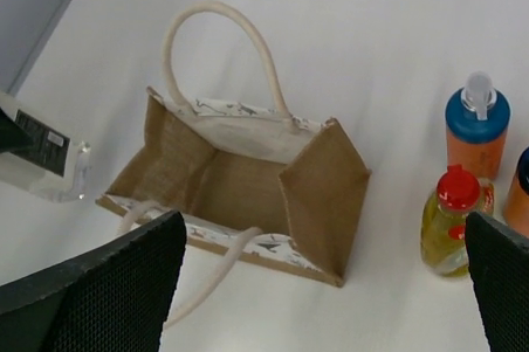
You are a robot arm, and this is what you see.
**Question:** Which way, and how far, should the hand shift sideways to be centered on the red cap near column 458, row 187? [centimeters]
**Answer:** right 8.8 cm

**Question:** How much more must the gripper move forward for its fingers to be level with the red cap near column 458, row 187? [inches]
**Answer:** about 4.0 in

